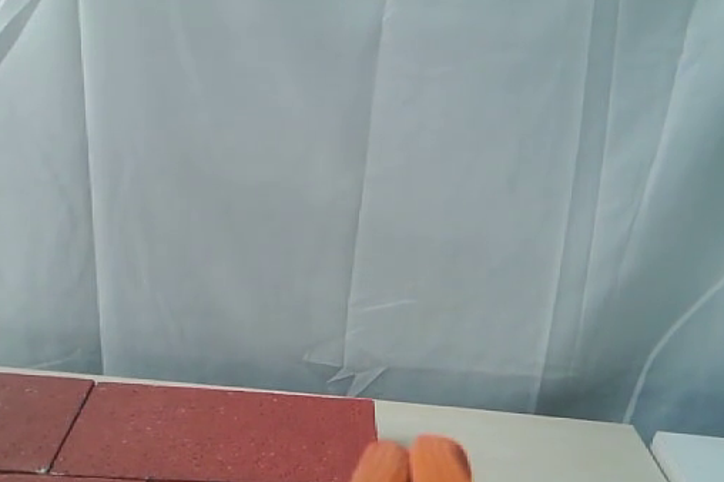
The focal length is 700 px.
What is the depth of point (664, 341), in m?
0.774
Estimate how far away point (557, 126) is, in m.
0.659
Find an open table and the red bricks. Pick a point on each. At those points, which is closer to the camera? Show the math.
Open table: pixel (575, 477), depth ≈ 67.3 cm
Red bricks: pixel (218, 432), depth ≈ 56.0 cm
Compare the depths: 56.0 < 67.3
Closer: red bricks
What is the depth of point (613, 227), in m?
0.709
